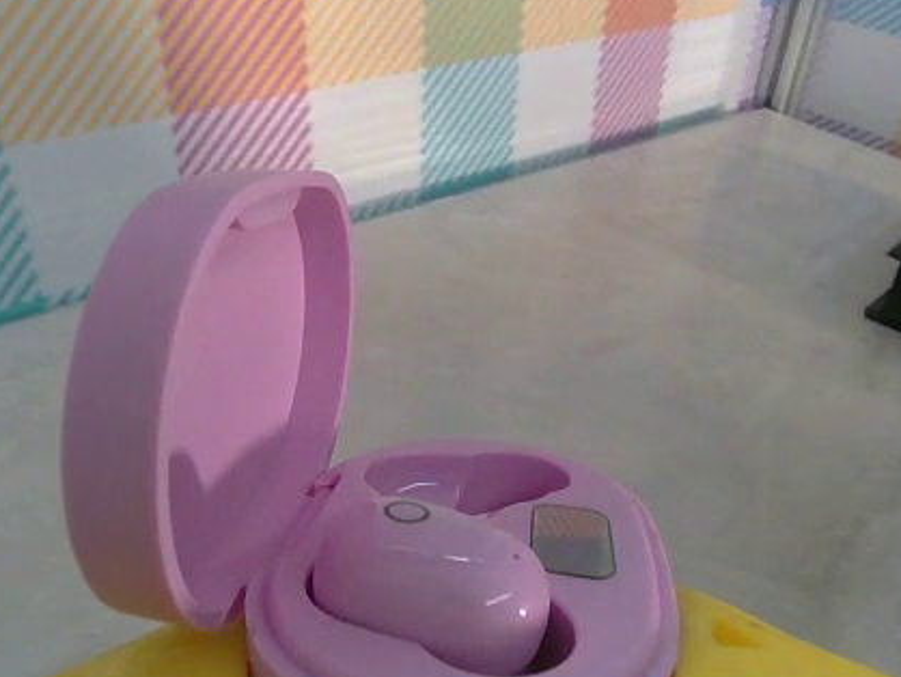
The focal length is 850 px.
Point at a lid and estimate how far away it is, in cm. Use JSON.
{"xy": [214, 335], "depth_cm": 8.8}
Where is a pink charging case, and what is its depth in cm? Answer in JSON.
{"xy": [203, 492], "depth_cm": 8.5}
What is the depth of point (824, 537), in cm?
34.4
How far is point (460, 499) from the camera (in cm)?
10.7
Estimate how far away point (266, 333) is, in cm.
10.0
